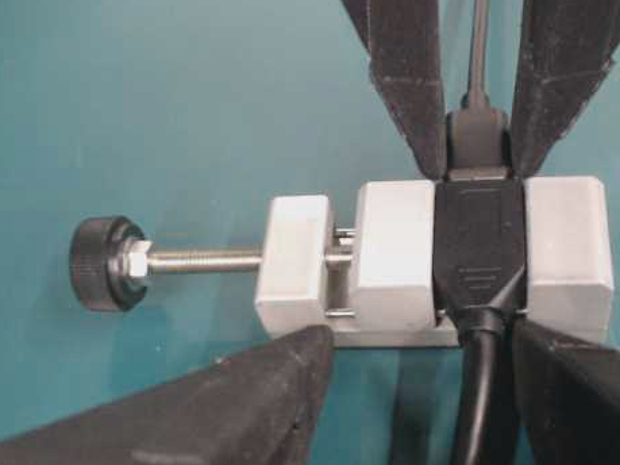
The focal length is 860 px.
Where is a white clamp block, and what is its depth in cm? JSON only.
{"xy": [570, 276], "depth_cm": 15.5}
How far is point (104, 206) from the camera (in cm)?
19.6
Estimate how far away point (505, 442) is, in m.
0.161
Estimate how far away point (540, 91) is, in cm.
12.9
